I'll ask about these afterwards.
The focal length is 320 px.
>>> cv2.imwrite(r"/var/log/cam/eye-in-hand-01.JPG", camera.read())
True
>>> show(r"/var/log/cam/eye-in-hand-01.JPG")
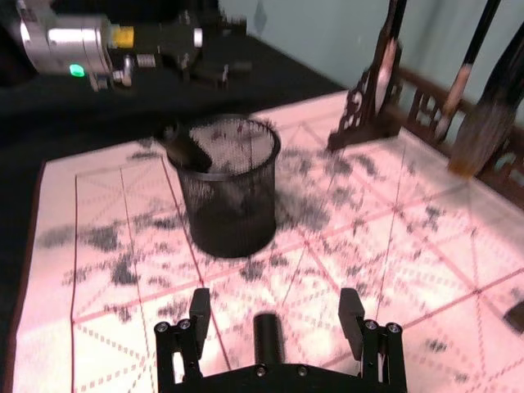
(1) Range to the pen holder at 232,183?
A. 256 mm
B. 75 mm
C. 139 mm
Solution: A
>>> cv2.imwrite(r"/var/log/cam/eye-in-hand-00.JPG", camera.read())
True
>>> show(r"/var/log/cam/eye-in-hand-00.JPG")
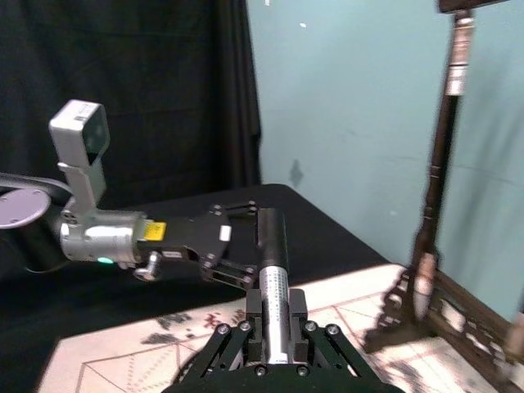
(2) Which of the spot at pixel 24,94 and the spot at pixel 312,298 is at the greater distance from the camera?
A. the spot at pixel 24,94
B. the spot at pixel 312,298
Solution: A
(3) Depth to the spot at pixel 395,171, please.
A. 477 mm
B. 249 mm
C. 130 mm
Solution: A
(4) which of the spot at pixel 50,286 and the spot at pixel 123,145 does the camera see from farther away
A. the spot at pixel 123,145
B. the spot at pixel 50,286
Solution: A
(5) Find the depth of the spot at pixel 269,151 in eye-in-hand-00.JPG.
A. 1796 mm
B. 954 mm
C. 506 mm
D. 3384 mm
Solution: B
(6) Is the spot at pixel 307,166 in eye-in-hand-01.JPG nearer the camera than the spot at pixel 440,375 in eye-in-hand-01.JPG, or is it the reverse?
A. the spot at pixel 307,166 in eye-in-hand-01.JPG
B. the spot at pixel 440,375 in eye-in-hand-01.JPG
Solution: B
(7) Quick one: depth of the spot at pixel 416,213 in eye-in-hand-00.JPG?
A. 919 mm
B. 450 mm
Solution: B
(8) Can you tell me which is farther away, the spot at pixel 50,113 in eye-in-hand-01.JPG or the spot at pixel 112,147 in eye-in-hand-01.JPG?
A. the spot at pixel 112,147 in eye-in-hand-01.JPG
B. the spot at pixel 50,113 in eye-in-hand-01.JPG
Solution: B
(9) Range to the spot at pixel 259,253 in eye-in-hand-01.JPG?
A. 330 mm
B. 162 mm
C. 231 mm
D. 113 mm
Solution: A
